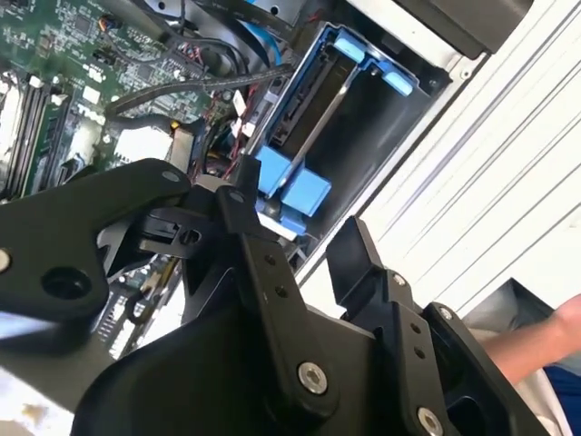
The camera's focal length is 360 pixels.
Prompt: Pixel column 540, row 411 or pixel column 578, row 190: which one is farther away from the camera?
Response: That would be pixel column 540, row 411.

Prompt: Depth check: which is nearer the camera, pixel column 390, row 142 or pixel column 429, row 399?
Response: Pixel column 429, row 399 is the nearer one.

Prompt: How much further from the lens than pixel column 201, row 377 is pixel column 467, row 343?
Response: Depth difference is 4.0 centimetres.

